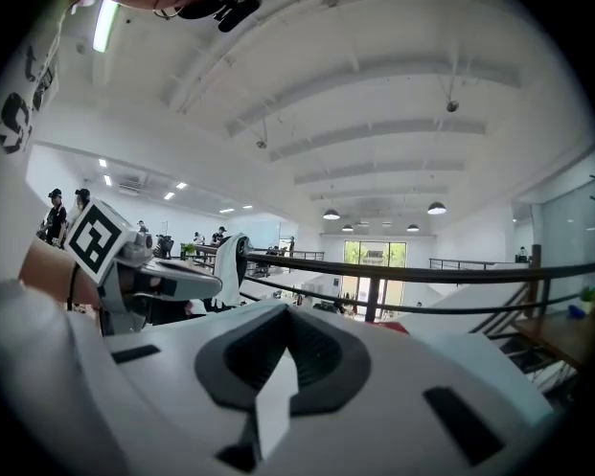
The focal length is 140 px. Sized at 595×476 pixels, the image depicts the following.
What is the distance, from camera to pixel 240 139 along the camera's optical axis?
2.832m

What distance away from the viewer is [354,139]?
9.027 ft

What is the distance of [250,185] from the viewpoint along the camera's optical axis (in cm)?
349.1

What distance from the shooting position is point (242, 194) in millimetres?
3314

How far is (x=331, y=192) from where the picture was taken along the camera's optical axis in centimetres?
556.1

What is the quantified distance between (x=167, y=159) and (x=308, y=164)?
11.768ft

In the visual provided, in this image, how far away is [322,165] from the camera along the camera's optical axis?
13.518ft

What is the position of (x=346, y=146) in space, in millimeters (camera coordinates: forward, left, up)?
(3197, -1247, 2321)

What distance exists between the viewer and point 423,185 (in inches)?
154.50

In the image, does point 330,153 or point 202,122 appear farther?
point 330,153

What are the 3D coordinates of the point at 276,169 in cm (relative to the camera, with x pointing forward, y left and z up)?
(424.8, 65.6, 216.8)

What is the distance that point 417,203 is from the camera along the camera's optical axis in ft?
15.667

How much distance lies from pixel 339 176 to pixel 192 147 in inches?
158.62

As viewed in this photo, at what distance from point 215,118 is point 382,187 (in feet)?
17.605

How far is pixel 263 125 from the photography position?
2.588 metres

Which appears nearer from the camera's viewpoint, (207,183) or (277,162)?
(207,183)

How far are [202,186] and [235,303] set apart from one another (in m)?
2.642

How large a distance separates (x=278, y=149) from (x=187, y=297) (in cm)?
409.4

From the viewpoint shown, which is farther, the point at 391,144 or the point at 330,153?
the point at 330,153

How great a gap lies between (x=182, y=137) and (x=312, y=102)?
2537 millimetres

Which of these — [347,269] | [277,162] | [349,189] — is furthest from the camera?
[349,189]

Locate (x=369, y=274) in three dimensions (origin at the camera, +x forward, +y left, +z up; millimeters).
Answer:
(754, -403, -204)

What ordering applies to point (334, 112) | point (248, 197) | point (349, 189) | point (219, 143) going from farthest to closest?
point (349, 189) → point (248, 197) → point (219, 143) → point (334, 112)
